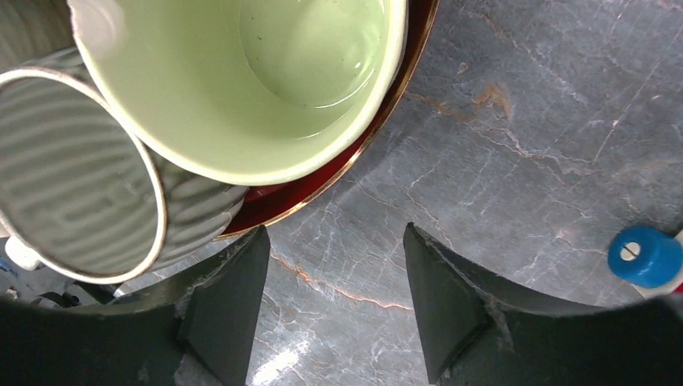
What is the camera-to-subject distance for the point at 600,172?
6.51 inches

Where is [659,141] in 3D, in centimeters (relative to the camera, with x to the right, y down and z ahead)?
(14.4, -2.4, 15.6)

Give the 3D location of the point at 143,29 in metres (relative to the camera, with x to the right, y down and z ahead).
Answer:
(-0.062, -0.053, 0.110)

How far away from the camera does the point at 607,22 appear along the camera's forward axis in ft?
0.471

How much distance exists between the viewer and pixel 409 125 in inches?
6.90

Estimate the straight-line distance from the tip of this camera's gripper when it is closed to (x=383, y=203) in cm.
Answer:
5.2

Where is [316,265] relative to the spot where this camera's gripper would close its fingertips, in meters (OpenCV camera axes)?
(-0.013, 0.028, 0.069)

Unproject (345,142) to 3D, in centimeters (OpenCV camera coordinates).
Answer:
(0.1, -1.3, 8.8)

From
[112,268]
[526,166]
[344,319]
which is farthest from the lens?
[344,319]

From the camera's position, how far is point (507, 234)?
18.6 cm

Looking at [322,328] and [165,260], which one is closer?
[165,260]

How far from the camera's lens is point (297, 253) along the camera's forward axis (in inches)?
8.57

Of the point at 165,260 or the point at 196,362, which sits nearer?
the point at 196,362

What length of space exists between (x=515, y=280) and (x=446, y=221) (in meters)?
0.053

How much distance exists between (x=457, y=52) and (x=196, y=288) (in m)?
0.146

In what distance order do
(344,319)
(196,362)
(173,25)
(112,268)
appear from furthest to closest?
1. (344,319)
2. (112,268)
3. (173,25)
4. (196,362)

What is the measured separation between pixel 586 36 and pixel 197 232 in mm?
184

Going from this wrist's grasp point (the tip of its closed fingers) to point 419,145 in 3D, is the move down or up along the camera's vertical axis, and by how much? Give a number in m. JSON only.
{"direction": "up", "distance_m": 0.042}

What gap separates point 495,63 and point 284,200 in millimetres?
120

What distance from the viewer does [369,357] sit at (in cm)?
23.8

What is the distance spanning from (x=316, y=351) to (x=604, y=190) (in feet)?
0.657

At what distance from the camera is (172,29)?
4.88 inches

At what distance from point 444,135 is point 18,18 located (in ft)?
0.646

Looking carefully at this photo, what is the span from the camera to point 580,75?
0.152 m

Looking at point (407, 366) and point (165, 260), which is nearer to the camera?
point (165, 260)

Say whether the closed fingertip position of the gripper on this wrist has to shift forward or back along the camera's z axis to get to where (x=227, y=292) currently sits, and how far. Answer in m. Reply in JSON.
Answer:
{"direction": "back", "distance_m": 0.057}

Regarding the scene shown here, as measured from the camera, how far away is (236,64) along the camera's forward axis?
159mm
